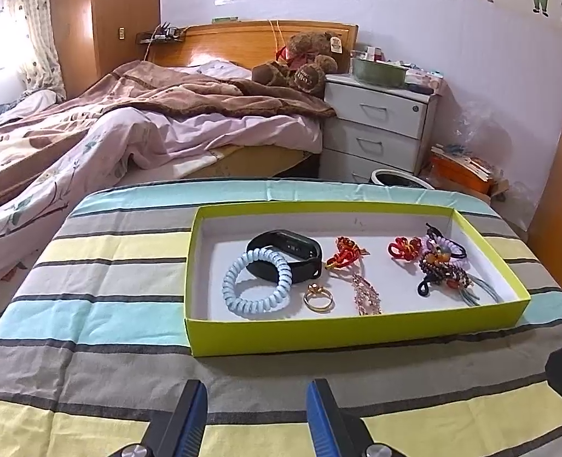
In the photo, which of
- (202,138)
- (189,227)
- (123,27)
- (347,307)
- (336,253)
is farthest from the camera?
(123,27)

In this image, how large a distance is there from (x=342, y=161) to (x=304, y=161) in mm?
152

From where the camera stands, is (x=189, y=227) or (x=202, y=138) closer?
(x=189, y=227)

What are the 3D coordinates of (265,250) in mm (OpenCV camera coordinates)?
(-12, 17, 261)

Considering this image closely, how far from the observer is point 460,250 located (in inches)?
12.74

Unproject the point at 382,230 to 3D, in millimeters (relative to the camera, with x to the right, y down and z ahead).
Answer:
(108, 0, 347)

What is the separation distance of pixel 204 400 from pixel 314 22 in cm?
179.7

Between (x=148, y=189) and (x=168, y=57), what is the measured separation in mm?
2070

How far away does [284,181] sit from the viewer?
423 mm

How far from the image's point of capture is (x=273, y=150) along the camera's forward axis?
1.104m

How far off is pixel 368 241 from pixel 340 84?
1.035 metres

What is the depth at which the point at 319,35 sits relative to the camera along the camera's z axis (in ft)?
4.503

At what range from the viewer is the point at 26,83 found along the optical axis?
189.7cm

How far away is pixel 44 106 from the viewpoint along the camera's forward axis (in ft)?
6.223

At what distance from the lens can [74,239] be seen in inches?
12.43

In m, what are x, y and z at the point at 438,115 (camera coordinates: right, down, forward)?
(0.727, -0.560, 1.394)

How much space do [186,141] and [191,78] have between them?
91.4 cm

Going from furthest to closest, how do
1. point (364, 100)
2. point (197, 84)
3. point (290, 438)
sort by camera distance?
point (197, 84)
point (364, 100)
point (290, 438)

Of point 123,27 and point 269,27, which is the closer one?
point 269,27

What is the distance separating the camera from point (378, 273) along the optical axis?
286 millimetres

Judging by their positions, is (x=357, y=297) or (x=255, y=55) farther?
(x=255, y=55)

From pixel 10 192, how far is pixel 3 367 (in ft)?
1.995

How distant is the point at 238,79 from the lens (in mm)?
1324
